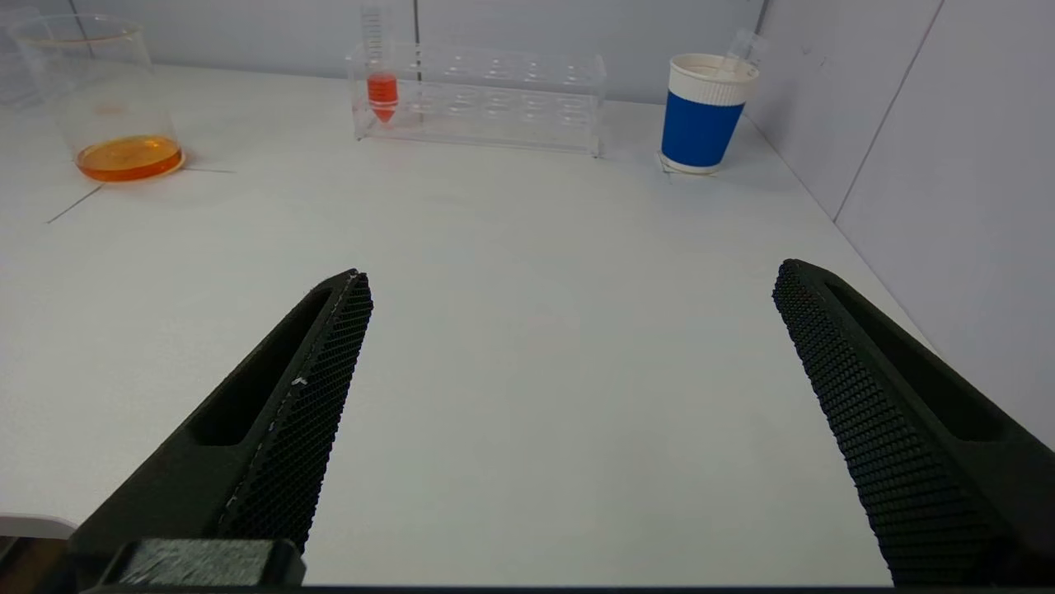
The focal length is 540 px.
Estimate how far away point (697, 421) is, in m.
0.275
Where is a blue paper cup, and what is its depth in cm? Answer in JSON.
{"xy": [709, 96], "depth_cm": 45.5}
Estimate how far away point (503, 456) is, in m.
0.251
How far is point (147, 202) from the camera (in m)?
0.401
